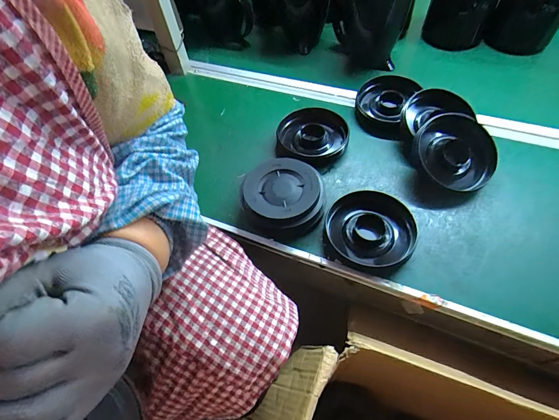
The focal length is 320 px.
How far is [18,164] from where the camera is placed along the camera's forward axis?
0.16m

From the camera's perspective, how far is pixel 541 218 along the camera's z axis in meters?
0.46

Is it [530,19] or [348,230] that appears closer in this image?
[348,230]

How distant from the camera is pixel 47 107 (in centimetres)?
16.7

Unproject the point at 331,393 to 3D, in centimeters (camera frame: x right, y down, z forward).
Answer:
(9.9, 34.9, 60.2)

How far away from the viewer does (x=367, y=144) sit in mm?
559

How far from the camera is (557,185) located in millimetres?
485

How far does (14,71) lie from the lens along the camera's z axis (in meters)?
0.15

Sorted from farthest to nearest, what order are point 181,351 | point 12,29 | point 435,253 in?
point 435,253 → point 181,351 → point 12,29

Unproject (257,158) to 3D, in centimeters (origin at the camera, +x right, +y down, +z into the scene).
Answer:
(-3.7, -8.8, 53.9)

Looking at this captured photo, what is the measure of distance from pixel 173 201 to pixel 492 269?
1.357 feet

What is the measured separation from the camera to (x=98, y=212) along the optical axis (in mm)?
198

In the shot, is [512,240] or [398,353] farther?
[512,240]

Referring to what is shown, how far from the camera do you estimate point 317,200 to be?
17.17 inches

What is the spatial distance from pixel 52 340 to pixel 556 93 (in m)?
0.99

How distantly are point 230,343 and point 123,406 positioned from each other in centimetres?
9.7

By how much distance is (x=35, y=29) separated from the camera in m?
0.15

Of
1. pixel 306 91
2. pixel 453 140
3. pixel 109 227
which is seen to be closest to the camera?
pixel 109 227

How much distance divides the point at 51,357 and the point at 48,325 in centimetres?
1.6

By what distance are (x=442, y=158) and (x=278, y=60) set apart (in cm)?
44.5

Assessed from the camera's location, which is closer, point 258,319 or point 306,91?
point 258,319

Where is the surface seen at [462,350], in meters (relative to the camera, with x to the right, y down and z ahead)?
(0.306, 0.234, 0.527)
